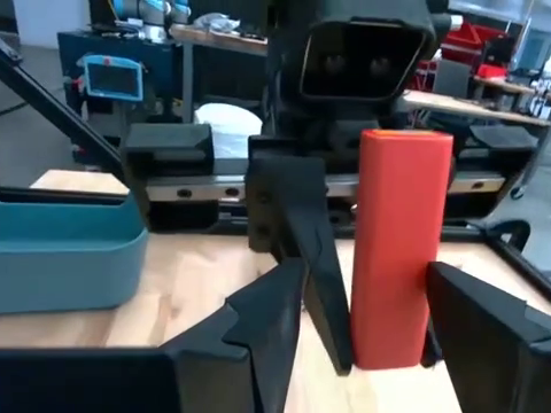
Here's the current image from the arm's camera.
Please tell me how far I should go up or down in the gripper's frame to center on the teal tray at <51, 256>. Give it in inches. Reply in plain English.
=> For the arm to point straight at the teal tray at <51, 256>, its up/down shift in the gripper's frame is 3.6 in down.
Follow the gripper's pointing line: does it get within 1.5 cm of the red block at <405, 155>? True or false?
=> False.
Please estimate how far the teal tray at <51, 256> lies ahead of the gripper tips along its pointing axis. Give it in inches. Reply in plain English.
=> Only counting the approach direction, the teal tray at <51, 256> is forward of the fingertip plane by 7.1 in.
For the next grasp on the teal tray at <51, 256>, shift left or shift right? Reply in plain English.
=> With respect to the fingers, the teal tray at <51, 256> is located on the left.
